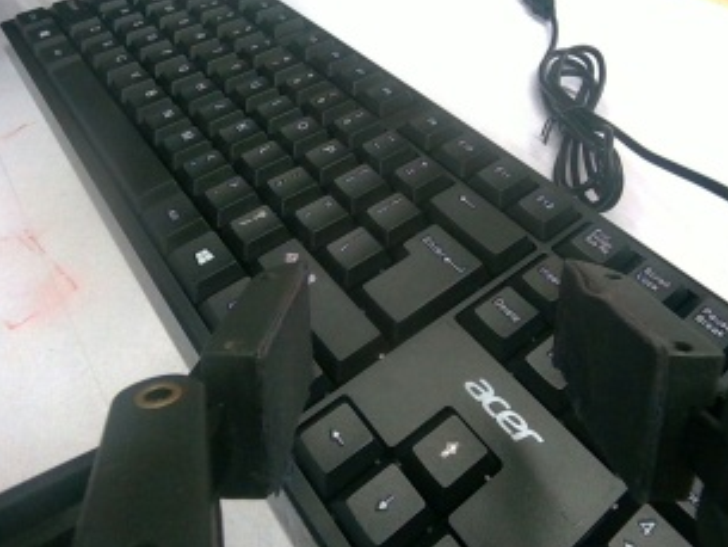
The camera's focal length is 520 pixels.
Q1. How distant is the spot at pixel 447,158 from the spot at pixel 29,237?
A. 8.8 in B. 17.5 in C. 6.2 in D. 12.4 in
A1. C

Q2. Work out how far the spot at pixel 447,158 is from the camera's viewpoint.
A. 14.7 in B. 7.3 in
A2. B

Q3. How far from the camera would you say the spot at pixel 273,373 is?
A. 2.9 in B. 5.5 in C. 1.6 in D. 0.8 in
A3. A

